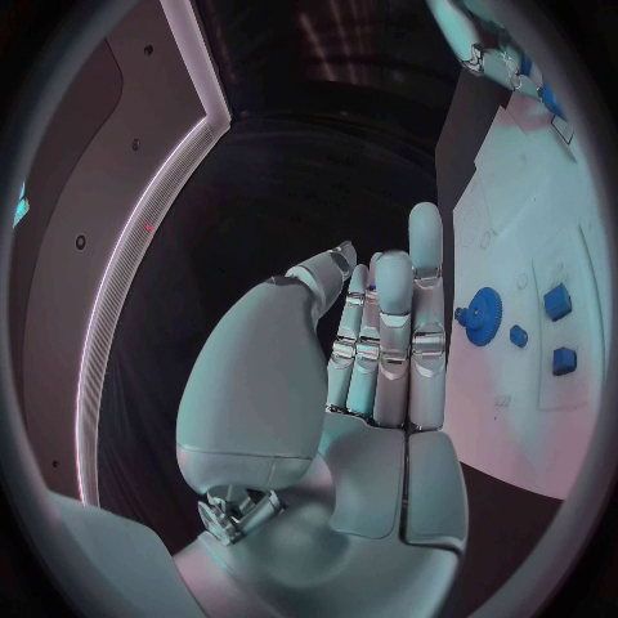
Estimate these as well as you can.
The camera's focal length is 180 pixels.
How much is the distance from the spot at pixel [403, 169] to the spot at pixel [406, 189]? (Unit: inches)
Best guess: 5.2 in.
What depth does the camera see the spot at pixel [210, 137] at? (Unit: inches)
Around 38.5 in.
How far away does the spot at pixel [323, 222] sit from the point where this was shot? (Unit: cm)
Estimated at 68.8 cm.
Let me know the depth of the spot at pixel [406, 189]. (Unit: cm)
The depth is 67.8 cm.
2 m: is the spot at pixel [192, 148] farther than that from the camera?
No.
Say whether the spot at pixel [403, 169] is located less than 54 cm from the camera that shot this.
No.
